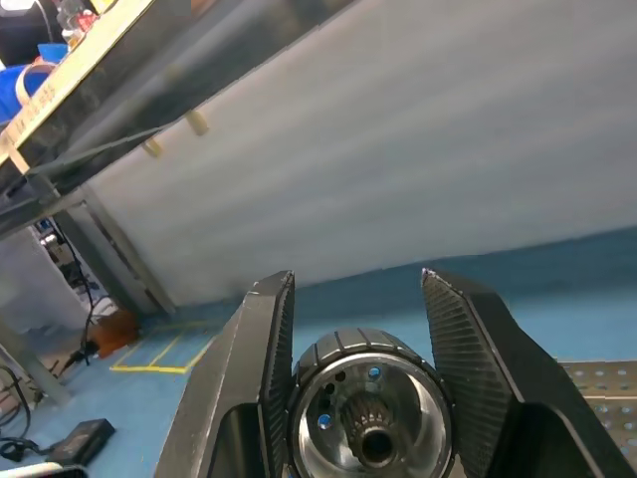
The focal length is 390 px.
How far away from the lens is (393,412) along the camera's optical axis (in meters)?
0.080

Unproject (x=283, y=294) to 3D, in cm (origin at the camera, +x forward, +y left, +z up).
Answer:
(8.5, 0.6, -1.2)

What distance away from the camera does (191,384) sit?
0.066 metres

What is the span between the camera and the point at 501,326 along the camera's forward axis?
0.235 feet

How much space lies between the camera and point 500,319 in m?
0.073

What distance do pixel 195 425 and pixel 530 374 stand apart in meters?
0.053

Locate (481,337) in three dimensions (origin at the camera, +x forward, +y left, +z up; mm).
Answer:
(70, -30, -18)

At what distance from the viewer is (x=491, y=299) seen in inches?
3.08

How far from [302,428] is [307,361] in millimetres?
13

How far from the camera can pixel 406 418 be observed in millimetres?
81

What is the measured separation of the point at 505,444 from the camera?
0.063 meters

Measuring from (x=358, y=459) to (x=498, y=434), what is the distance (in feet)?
0.091

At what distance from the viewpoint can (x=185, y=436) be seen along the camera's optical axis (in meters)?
0.059

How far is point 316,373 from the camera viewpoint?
0.261ft

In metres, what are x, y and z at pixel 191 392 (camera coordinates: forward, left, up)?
(0.065, 0.020, -0.025)

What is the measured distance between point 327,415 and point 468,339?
0.032 metres
